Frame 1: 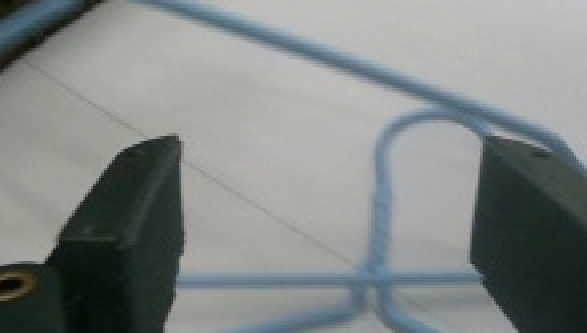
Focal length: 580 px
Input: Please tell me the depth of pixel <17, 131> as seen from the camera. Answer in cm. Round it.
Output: 29 cm
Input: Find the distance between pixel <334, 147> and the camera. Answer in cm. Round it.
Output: 25 cm
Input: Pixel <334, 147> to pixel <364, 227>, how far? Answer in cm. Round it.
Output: 4 cm
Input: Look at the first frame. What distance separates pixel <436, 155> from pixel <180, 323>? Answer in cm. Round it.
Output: 12 cm
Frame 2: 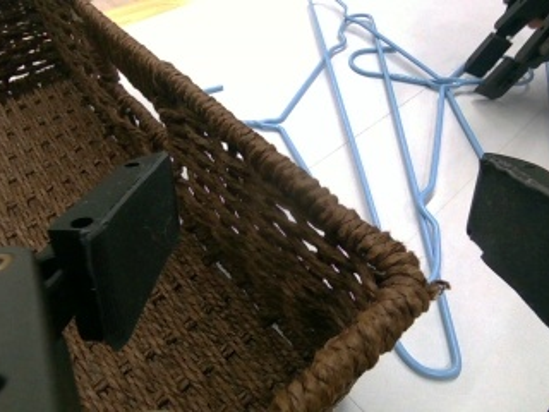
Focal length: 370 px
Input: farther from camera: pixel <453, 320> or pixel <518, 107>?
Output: pixel <518, 107>
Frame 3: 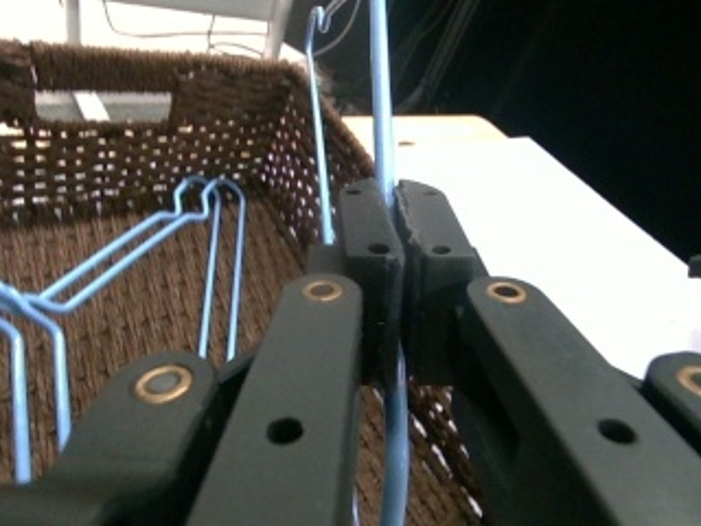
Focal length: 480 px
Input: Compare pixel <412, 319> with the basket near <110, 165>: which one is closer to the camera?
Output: pixel <412, 319>
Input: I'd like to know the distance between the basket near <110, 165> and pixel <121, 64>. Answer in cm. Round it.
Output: 7 cm
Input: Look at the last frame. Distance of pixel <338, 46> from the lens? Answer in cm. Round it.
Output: 212 cm
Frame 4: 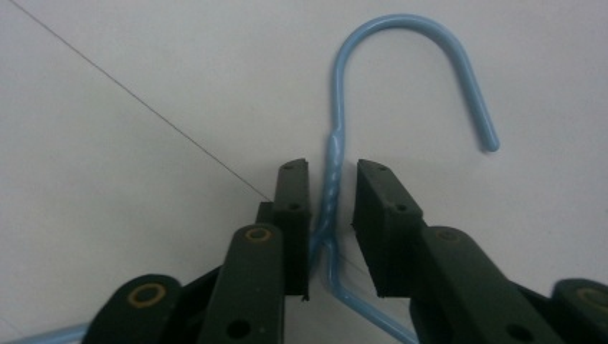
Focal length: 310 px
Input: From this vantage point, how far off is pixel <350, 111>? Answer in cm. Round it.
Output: 11 cm
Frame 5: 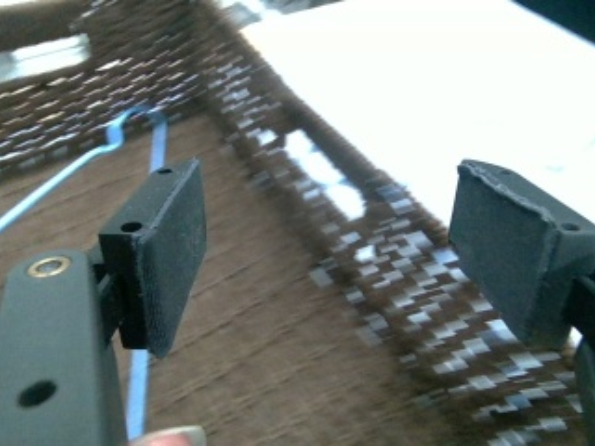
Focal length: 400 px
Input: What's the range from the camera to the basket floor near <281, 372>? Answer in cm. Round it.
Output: 25 cm
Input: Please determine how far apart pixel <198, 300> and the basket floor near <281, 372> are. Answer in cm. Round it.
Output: 7 cm
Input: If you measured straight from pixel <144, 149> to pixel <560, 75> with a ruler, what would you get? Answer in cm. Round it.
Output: 51 cm
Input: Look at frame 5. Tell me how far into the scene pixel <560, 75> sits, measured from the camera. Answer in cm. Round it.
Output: 51 cm
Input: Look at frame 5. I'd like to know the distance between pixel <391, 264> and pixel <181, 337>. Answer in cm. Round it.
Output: 14 cm
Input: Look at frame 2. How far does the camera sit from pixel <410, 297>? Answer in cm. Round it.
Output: 9 cm
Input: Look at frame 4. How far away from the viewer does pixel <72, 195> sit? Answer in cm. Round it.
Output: 11 cm
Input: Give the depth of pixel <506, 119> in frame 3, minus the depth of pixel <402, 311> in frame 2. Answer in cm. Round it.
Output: 141 cm
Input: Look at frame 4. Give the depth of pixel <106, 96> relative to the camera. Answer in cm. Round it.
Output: 11 cm
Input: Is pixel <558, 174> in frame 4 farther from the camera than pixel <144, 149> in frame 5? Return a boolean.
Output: false
